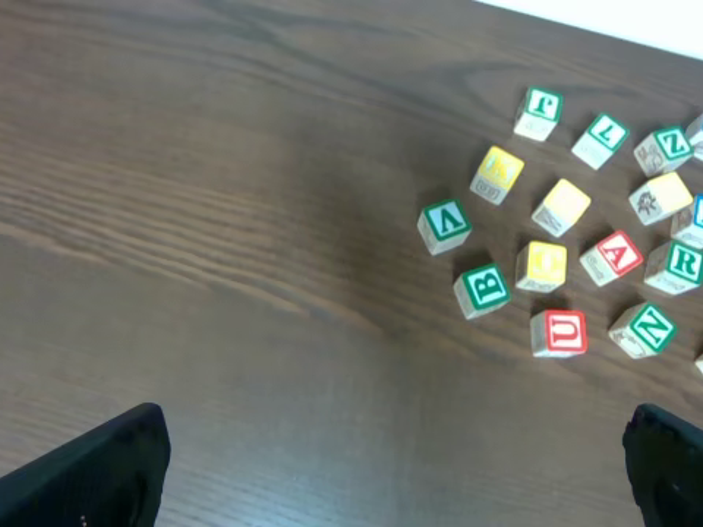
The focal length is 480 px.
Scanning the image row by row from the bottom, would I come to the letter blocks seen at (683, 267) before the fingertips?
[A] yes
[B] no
B
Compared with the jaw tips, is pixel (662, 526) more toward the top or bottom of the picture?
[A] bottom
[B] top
A
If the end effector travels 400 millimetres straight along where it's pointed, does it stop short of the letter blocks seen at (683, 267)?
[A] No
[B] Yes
A
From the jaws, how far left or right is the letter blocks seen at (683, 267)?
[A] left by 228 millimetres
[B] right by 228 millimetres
B
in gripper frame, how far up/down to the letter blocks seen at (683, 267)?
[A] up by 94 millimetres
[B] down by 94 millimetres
B
